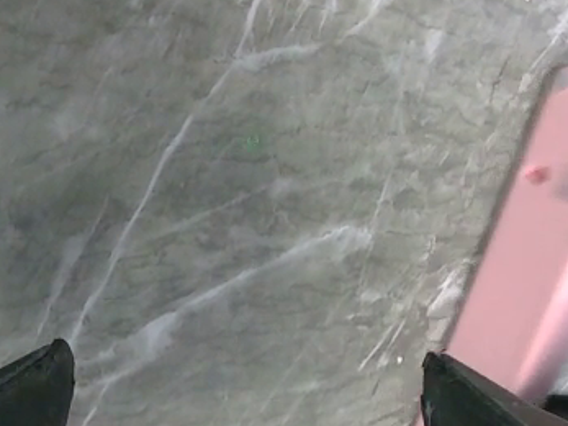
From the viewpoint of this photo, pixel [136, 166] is 8 inches away.
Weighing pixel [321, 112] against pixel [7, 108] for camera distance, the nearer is pixel [7, 108].
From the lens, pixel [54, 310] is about 8 inches away.
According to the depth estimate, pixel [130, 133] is 8 inches from the camera.
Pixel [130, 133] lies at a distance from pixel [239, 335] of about 3 inches.
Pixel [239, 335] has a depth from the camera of 9 inches.
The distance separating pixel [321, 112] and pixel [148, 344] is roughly 4 inches.
